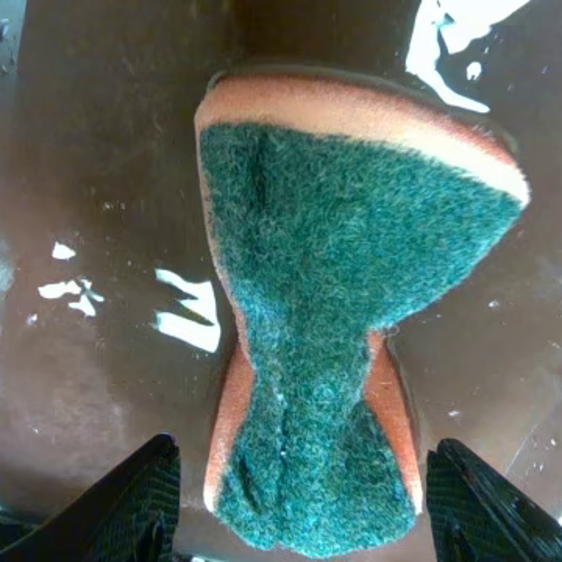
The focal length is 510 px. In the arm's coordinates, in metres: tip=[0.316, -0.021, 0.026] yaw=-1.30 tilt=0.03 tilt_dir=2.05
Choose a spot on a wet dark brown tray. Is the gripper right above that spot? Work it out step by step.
Wet dark brown tray: at (72, 375)
Going straight down, the gripper lands at: (301, 443)
Offset right in the image: about -0.058 m
Offset up in the image: about -0.004 m
Image right, in the arm's axes = (cos(yaw), sin(yaw)) = (cos(-1.30), sin(-1.30)) = (0.267, -0.964)
Image up, in the arm's axes = (-sin(yaw), cos(yaw)) = (0.964, 0.267)
Move = offset right * image right + offset up * image up = -0.058 * (0.267, -0.964) + (-0.004) * (0.964, 0.267) = (-0.019, 0.055) m
Goal = tip + move = (0.316, -0.021) + (-0.019, 0.055) = (0.297, 0.034) m
Length of the move = sqrt((-0.019)^2 + 0.055^2) = 0.058 m
Lined up (within 0.02 m)? 0.058 >= 0.02, so no
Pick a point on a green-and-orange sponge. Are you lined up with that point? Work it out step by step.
Green-and-orange sponge: at (336, 313)
Going straight down, the gripper lands at: (301, 443)
Offset right in the image: about 0.006 m
Offset up in the image: about 0.028 m
Image right, in the arm's axes = (cos(yaw), sin(yaw)) = (cos(-1.30), sin(-1.30)) = (0.267, -0.964)
Image up, in the arm's axes = (-sin(yaw), cos(yaw)) = (0.964, 0.267)
Move = offset right * image right + offset up * image up = 0.006 * (0.267, -0.964) + 0.028 * (0.964, 0.267) = (0.029, 0.002) m
Goal = tip + move = (0.316, -0.021) + (0.029, 0.002) = (0.345, -0.019) m
Length of the move = sqrt(0.029^2 + 0.002^2) = 0.029 m
Lined up (within 0.02 m)? 0.029 >= 0.02, so no
